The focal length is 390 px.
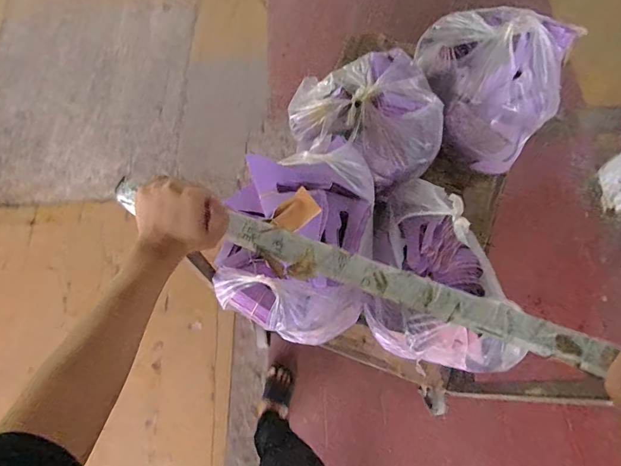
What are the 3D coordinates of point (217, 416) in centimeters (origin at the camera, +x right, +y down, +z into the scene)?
(-33.8, 66.8, 138.1)

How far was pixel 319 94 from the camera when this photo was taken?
120.2 centimetres

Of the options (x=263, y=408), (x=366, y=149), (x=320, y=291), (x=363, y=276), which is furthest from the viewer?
(x=263, y=408)

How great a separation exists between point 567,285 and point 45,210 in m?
2.292

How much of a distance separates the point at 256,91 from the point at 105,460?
5.286 feet

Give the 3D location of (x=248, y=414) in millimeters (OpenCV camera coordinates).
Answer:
(-224, 652, 1370)

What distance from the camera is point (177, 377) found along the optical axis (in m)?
1.432

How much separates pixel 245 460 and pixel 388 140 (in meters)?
1.135

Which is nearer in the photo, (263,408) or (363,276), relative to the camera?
(363,276)

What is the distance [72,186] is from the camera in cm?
174.5

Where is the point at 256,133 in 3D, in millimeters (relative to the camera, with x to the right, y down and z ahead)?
(-255, -467, 1832)

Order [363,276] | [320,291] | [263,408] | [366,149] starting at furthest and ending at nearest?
1. [263,408]
2. [366,149]
3. [320,291]
4. [363,276]

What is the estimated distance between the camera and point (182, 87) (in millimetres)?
1831

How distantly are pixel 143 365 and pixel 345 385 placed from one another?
0.759 metres

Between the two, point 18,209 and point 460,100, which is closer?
point 460,100

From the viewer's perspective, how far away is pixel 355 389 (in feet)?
4.754

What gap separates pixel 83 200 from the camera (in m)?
1.722

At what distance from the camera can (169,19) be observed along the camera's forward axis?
2066 millimetres

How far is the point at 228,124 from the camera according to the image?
5.992ft

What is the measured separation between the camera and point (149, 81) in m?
1.883

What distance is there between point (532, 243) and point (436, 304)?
1685 millimetres

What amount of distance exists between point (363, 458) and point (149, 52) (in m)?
2.073

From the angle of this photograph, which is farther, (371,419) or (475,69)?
(371,419)
